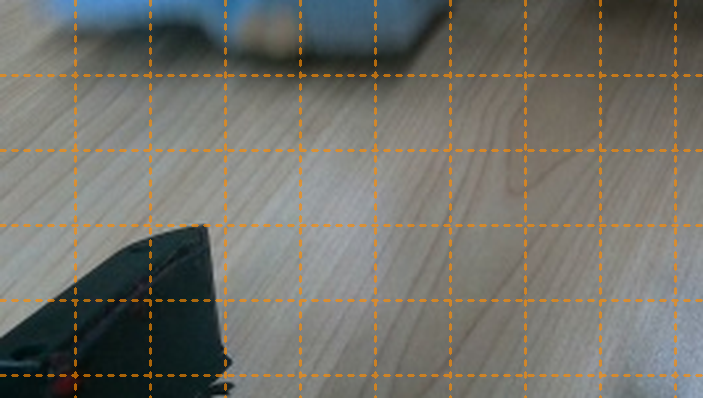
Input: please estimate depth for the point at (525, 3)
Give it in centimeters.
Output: 18.0 cm.
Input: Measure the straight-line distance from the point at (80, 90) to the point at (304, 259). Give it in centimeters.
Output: They're about 9.6 cm apart.
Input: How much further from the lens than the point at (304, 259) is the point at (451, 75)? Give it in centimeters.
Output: Something like 2.9 cm.
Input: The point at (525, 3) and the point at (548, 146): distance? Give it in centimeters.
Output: approx 5.9 cm
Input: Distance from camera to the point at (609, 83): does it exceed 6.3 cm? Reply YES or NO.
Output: YES
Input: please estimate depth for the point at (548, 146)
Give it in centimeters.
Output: Depth: 14.5 cm.
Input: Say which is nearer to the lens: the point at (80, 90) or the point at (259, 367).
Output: the point at (259, 367)
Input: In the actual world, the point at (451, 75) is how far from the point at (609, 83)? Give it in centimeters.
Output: My estimate is 4.5 cm.
